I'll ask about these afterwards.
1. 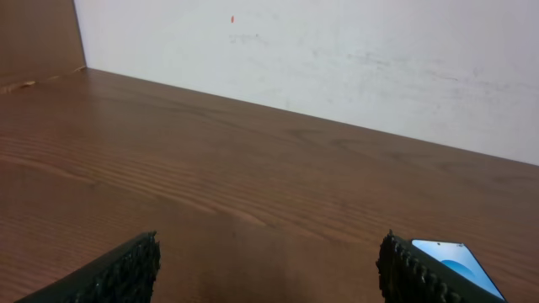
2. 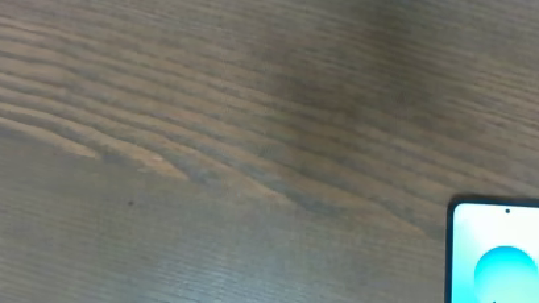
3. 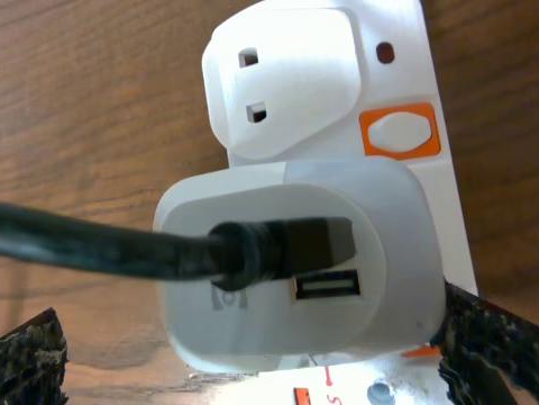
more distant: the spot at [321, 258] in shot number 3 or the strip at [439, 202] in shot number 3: the strip at [439, 202] in shot number 3
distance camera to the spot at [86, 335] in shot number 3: 163 mm
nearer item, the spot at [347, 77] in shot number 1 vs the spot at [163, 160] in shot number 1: the spot at [163, 160] in shot number 1
